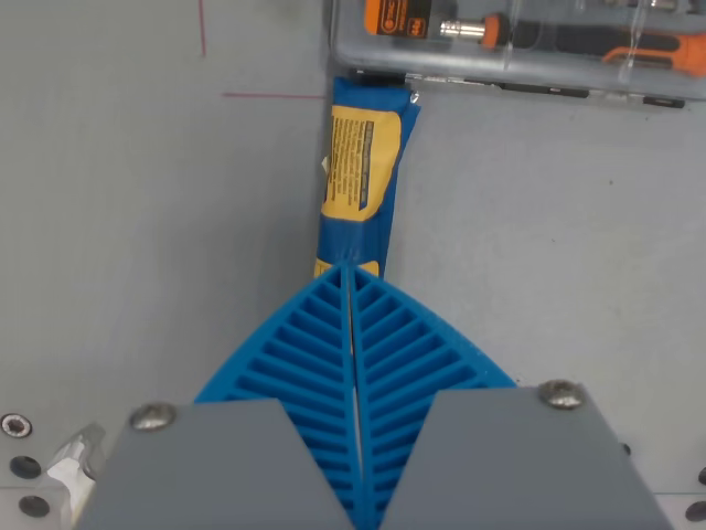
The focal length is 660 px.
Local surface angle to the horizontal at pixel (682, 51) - 4 degrees
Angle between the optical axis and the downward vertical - 26 degrees
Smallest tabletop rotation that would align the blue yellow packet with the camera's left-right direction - 83 degrees
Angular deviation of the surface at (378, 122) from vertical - 78 degrees
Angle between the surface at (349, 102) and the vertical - 53 degrees
